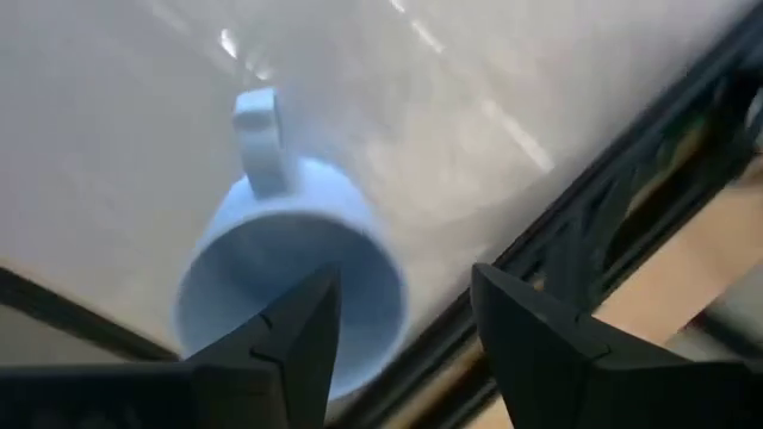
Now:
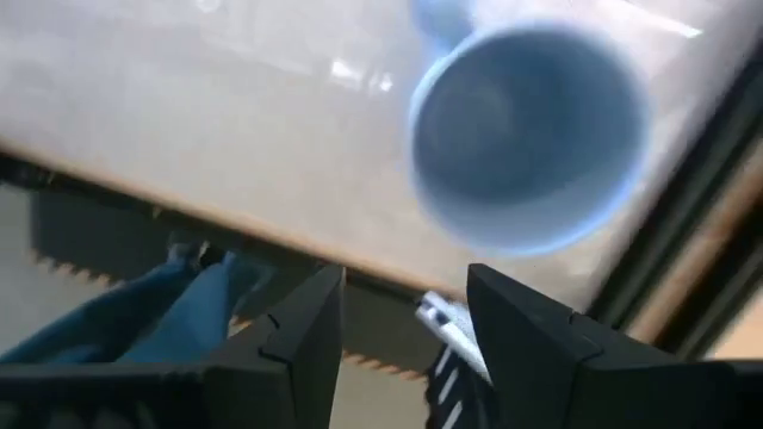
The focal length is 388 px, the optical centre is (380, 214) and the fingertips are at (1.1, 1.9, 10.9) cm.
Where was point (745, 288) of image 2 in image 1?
[482, 401]
